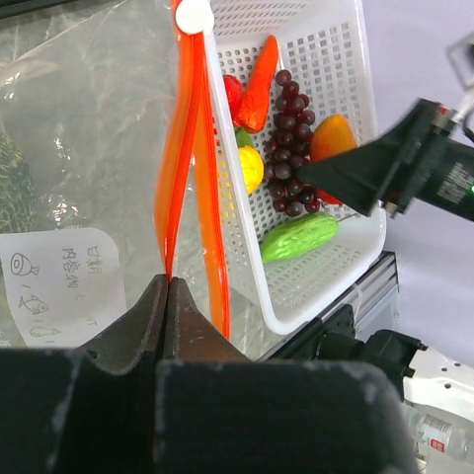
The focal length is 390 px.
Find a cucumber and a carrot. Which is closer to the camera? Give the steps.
Cucumber: at (294, 237), depth ≈ 49.6 cm
Carrot: at (253, 113), depth ≈ 44.2 cm
Compare the depths: 44.2 < 49.6
Closer: carrot
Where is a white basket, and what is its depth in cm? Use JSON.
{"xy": [321, 37], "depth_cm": 47.5}
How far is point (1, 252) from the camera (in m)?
0.323
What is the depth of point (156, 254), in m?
0.422
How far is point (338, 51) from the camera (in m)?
0.470
